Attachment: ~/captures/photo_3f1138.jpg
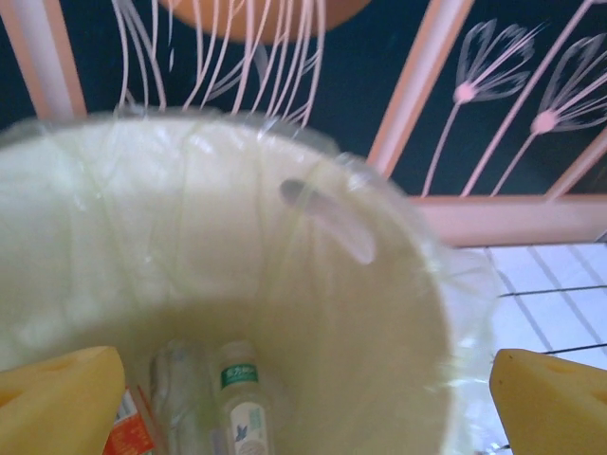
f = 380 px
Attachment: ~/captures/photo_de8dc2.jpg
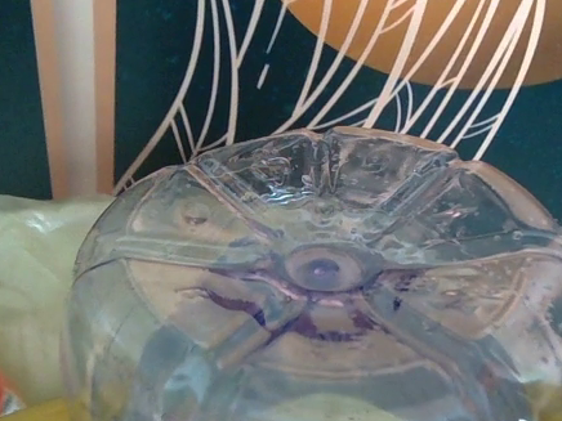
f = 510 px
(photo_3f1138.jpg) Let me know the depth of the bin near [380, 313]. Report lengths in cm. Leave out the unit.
24.3
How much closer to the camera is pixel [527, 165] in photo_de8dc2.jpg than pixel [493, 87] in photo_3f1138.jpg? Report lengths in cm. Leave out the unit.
12.7
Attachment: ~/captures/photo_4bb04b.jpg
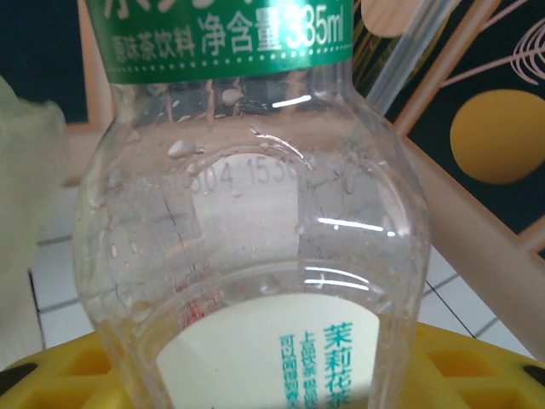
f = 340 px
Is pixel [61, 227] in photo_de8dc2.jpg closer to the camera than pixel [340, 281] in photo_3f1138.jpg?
Yep
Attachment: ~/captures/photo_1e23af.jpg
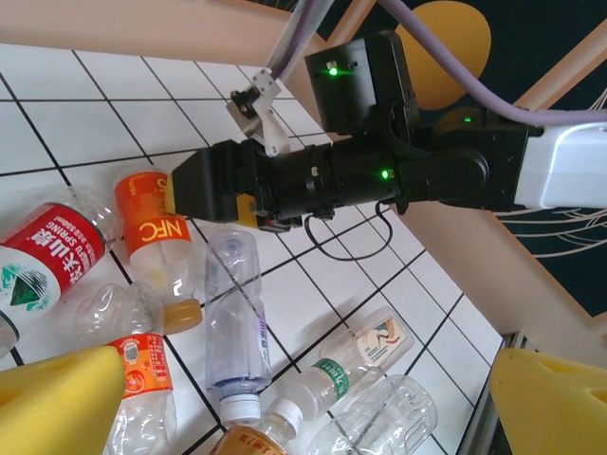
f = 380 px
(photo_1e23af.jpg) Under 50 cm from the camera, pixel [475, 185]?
Yep
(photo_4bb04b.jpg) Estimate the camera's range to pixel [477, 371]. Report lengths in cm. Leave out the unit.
7.2
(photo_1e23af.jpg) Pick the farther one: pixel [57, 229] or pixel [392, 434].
pixel [392, 434]
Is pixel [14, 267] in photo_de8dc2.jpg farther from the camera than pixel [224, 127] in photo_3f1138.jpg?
Nope
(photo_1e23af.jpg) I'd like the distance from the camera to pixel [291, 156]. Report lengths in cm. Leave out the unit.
31.6
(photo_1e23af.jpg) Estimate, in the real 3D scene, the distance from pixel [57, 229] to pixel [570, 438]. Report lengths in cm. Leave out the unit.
31.5
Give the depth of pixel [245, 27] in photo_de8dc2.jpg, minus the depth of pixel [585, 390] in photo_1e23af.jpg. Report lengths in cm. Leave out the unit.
19.1
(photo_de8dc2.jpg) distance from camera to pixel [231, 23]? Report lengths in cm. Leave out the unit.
26.1
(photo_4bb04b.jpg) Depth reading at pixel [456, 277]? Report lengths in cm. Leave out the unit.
67.2
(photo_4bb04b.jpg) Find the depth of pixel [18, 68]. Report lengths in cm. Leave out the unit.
39.0
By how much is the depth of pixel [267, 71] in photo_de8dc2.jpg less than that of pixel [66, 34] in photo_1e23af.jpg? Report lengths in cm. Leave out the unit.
21.5
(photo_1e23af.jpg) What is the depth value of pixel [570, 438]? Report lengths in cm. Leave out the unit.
6.9
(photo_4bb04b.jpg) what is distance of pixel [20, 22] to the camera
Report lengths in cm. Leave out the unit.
36.1
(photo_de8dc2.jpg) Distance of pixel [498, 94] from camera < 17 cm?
Nope
